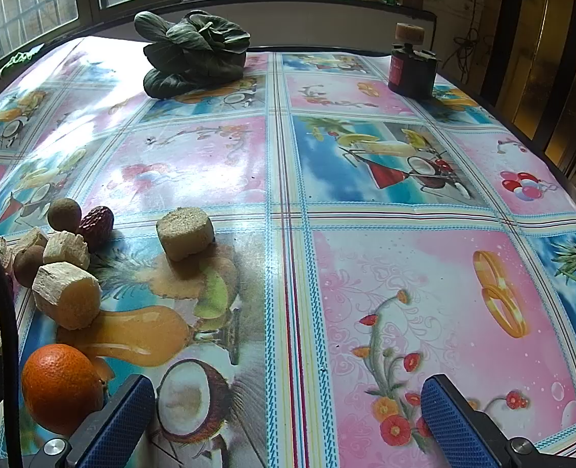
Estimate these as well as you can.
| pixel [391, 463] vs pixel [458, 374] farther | pixel [458, 374] |
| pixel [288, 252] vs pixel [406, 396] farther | pixel [288, 252] |
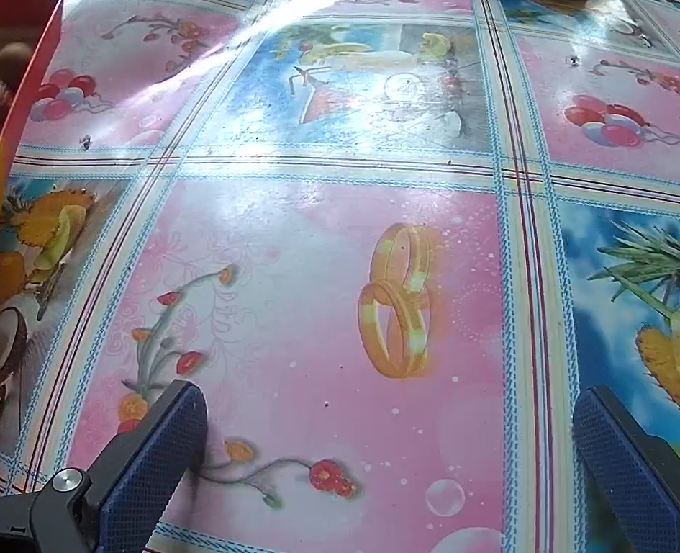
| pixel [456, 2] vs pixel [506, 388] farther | pixel [456, 2] |
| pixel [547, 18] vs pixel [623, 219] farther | pixel [547, 18] |
